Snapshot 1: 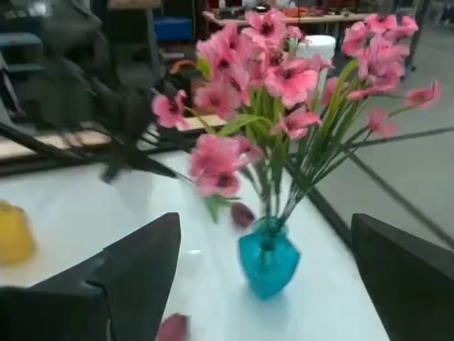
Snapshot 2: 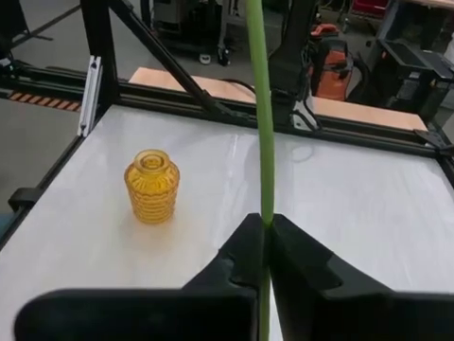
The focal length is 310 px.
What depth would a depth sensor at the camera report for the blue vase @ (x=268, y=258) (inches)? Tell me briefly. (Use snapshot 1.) Looking through the camera, the blue vase @ (x=268, y=258) is about 15.9 inches away.
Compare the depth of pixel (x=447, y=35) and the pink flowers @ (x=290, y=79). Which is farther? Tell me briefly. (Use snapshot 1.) Given pixel (x=447, y=35) and the pink flowers @ (x=290, y=79), the farther one from the lens is pixel (x=447, y=35).
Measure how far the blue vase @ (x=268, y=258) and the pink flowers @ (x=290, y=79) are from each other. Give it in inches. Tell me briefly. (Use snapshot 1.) The distance from the blue vase @ (x=268, y=258) to the pink flowers @ (x=290, y=79) is 10.2 inches.
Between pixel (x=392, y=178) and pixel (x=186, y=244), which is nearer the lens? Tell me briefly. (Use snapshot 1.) Between pixel (x=186, y=244) and pixel (x=392, y=178), the one closer to the camera is pixel (x=186, y=244).
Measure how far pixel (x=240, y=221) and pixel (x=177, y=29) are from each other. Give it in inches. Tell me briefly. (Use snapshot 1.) Pixel (x=240, y=221) and pixel (x=177, y=29) are 141.5 inches apart.
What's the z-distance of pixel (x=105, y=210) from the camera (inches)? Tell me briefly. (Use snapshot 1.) In camera coordinates, pixel (x=105, y=210) has a depth of 24.2 inches.
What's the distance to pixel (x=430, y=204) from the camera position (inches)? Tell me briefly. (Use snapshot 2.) The range from the camera to pixel (x=430, y=204) is 21.5 inches.
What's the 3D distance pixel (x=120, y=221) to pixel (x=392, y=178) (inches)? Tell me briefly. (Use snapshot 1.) distance from pixel (x=120, y=221) to pixel (x=392, y=178) is roughly 79.4 inches
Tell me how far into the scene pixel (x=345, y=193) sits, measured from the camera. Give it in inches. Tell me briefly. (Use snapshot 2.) The distance from the camera to pixel (x=345, y=193) is 21.4 inches.
